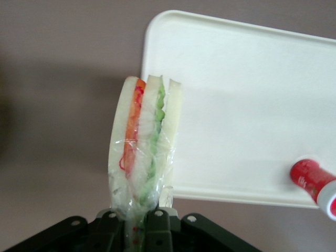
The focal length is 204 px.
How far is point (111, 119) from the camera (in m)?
0.298
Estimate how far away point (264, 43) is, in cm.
27.7
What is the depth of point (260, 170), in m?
0.339
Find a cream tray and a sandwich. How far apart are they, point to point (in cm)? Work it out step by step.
Cream tray: pixel (247, 105), depth ≈ 30.2 cm
Sandwich: pixel (144, 142), depth ≈ 14.3 cm
Offset across the image ≈ 14.0 cm
Depth offset = 30.2 − 14.3 = 15.9 cm
Total distance = √(offset across the image² + depth offset²) = √(14.0² + 15.9²) = 21.2 cm
